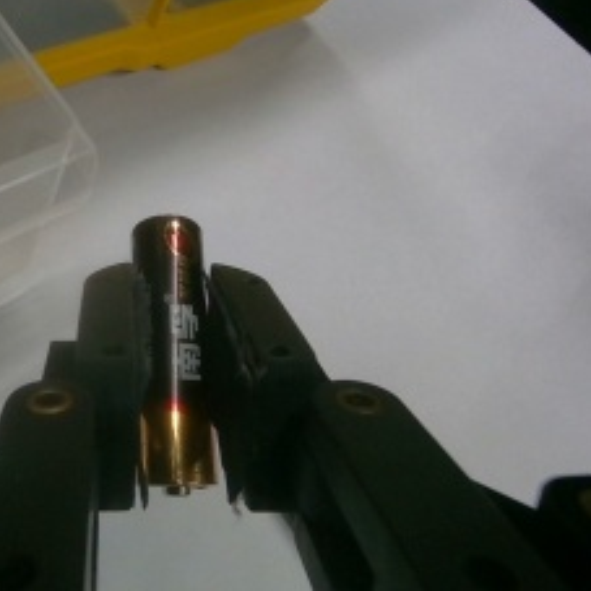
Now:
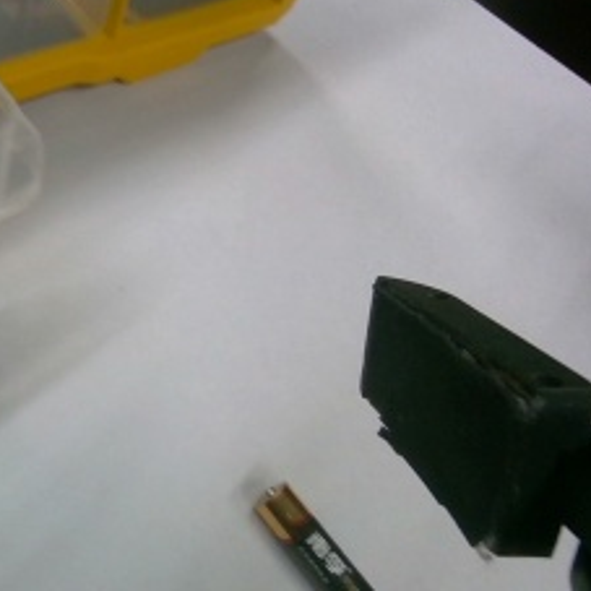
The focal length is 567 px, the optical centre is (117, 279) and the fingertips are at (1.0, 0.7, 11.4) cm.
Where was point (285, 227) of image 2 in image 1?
[304, 218]
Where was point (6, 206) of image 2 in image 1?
[59, 211]
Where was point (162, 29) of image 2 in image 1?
[203, 18]
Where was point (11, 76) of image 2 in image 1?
[56, 64]
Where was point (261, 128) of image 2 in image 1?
[290, 119]
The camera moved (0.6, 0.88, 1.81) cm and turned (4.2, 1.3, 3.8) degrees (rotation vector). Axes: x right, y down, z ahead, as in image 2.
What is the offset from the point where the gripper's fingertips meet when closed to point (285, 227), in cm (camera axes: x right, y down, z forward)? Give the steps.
In image 1: (304, 218)
Lens distortion: small
With the camera's turn undone = (304, 218) rotated by (-4.2, -1.3, -3.8) degrees = (286, 248)
Shift in y = 248 - 227 = 21 px
Pixels from centre = 248 - 279 = -31 px
Depth = (focal length × move down - pixels from centre × move ahead) / shift = (567 × 0.88 - (-31) × 1.81) / 21 = (498.96 - (-56.11)) / 21 = 555.07 / 21 = 26.4 cm
Right of the camera = (x - centre x) × depth / focal length = (285 - 117) × 26.4 / 567 = 7.8 cm
Down from the camera = (y - centre y) × depth / focal length = (227 - 279) × 26.4 / 567 = -2.4 cm
Offset = (right, down, depth) - fingertips = (7.8, -2.4, 26.4) - (1.0, 0.7, 11.4) = (6.8, -3.1, 15.0) cm
Would closing now pinch that exact spot? no
